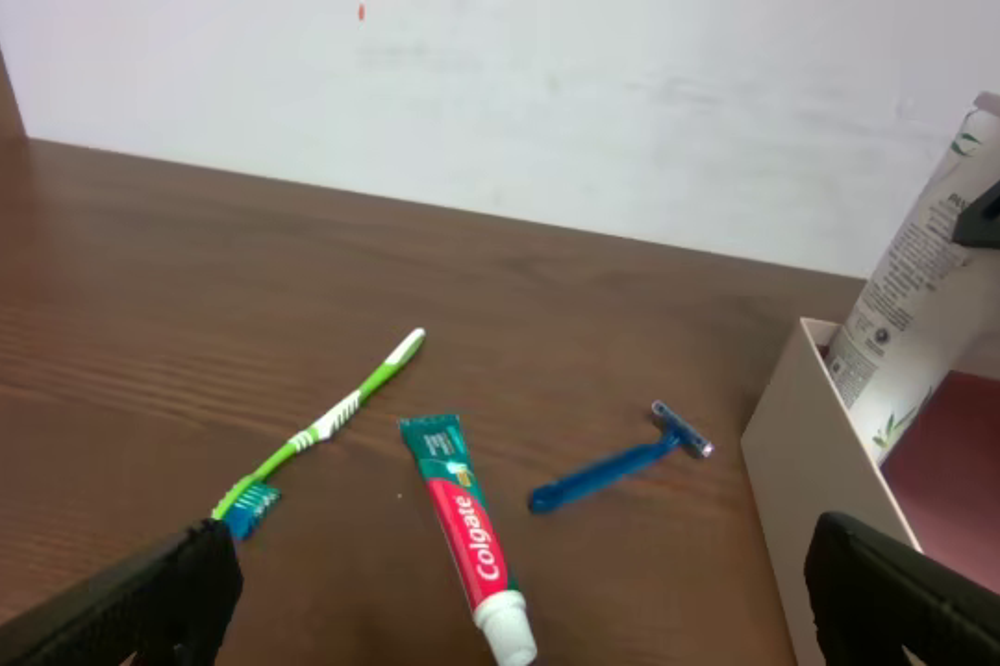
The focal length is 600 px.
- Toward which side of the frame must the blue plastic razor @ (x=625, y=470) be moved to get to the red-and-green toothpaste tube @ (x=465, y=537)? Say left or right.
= left
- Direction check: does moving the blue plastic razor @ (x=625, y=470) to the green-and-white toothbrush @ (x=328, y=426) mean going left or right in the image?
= left
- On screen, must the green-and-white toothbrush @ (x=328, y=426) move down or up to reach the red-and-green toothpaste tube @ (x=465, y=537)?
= down
